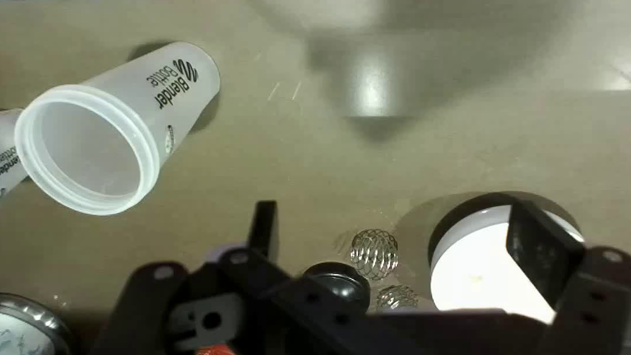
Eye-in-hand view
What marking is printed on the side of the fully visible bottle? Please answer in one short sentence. The bottle bears the words "Blender Bottle" in dark lettering.
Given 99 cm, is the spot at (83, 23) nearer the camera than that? Yep
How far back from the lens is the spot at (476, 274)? 44.6 cm
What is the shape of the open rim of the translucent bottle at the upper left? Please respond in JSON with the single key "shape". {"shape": "circular"}
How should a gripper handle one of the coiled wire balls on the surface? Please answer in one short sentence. It should grip the wire ball gently from opposite sides, as it may roll or deform.
